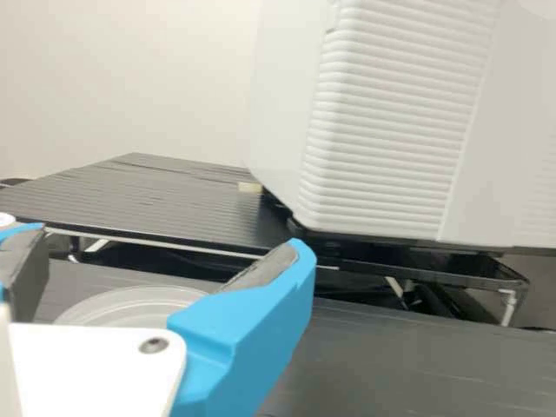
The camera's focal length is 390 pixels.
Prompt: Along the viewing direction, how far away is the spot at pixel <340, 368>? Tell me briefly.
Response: The distance between the lens and the spot at pixel <340, 368> is 20.9 centimetres.

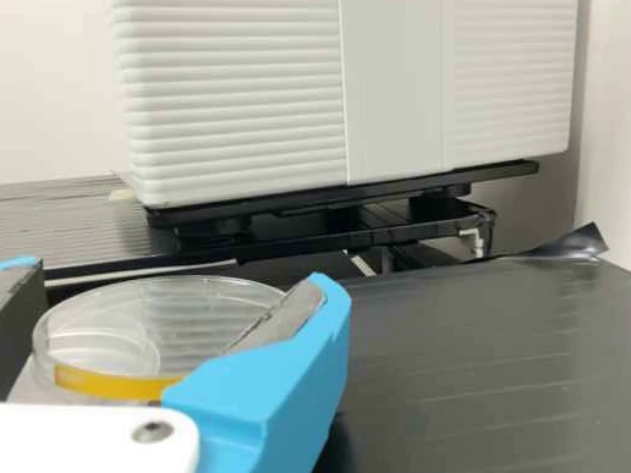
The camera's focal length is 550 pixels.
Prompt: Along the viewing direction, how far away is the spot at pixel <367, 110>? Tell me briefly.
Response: The distance between the lens and the spot at pixel <367, 110> is 33.2 centimetres.

